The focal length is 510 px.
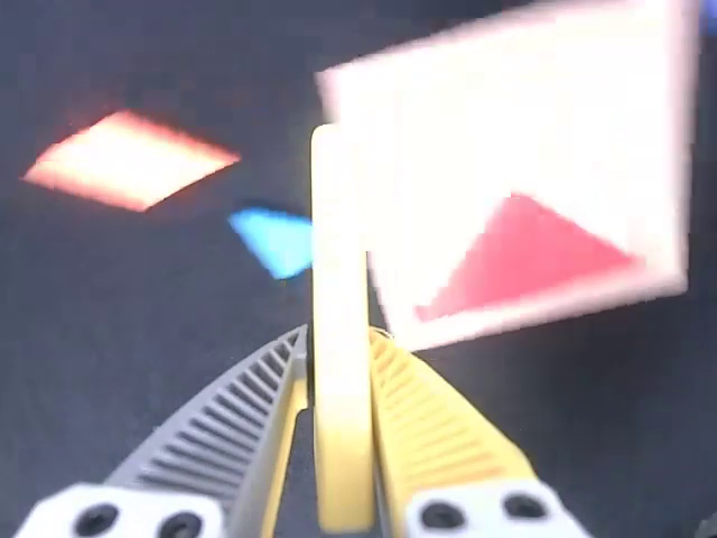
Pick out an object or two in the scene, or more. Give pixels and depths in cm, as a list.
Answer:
- orange parallelogram (129, 168): 19.8 cm
- small light-blue triangle (275, 240): 20.7 cm

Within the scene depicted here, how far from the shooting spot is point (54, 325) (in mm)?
223

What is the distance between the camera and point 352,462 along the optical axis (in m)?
0.095

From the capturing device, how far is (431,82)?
18.3 centimetres

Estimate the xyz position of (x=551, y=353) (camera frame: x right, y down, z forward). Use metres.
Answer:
(0.091, 0.040, 0.226)

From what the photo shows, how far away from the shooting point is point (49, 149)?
195 mm

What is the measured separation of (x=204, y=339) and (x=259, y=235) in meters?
0.055

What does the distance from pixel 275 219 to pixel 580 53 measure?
0.126 m

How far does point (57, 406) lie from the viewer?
0.240m

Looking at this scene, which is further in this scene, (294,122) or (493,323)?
(493,323)

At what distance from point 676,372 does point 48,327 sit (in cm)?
27.9

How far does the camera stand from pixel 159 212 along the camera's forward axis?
20.3 centimetres

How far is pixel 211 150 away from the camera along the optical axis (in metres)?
0.194

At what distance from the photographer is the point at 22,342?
0.226m

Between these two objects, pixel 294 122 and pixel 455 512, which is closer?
pixel 455 512

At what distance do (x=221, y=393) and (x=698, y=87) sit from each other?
193 mm

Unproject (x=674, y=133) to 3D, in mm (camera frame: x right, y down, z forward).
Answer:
(121, -47, 188)

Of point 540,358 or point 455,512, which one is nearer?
point 455,512
